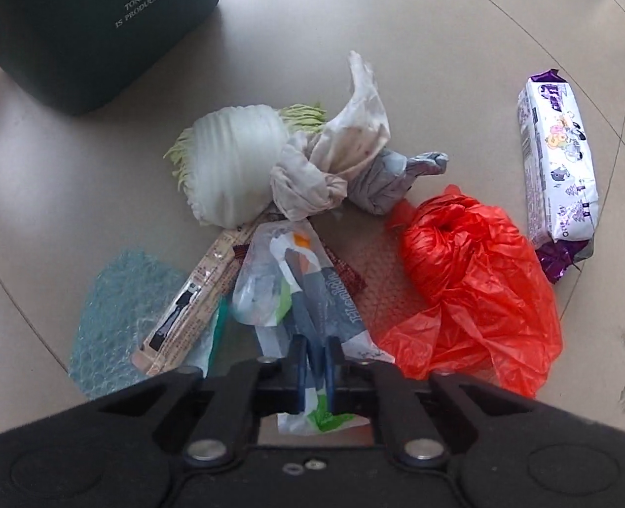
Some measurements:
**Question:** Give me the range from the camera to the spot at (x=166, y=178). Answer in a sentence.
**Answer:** By my estimate, the spot at (x=166, y=178) is 9 inches from the camera.

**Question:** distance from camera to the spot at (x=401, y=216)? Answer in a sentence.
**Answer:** The range from the camera to the spot at (x=401, y=216) is 9 inches.

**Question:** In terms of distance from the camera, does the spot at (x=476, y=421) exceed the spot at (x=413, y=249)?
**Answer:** no

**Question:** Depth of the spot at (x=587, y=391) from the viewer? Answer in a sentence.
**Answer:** The picture puts the spot at (x=587, y=391) at a depth of 10 inches.

